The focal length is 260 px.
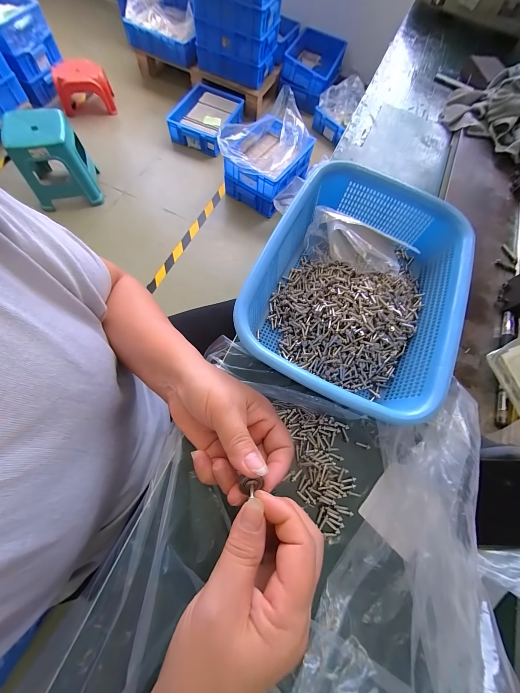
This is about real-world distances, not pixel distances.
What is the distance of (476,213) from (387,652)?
541 mm

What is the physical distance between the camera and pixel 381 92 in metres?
0.51

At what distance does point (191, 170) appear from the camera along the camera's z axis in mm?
1545

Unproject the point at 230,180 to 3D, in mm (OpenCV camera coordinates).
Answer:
(-156, -871, 1342)

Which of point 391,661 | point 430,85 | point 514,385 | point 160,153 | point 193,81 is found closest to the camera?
point 391,661

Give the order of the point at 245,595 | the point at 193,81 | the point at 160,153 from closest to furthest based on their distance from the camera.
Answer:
1. the point at 245,595
2. the point at 160,153
3. the point at 193,81

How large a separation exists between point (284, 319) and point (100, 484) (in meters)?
0.25

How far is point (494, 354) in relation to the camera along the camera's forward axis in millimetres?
280

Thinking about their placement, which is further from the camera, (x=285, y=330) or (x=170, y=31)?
(x=170, y=31)

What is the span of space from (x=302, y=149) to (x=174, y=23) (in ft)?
4.70

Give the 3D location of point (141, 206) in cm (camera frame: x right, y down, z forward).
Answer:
(-62.5, -74.3, 135.5)

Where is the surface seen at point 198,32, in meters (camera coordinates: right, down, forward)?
(-0.395, -2.016, 1.644)

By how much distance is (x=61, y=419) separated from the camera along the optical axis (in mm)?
202

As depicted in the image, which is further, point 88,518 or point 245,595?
point 88,518

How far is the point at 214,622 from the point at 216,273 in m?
1.19

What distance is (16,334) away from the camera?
176 millimetres

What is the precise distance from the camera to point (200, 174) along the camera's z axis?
153.5 centimetres

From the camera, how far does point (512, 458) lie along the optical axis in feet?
0.87

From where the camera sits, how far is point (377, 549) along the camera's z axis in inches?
8.98

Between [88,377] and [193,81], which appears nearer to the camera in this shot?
[88,377]

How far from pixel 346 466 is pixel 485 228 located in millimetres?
410

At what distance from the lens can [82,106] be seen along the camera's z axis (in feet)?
5.30

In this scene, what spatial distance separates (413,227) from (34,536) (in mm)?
495
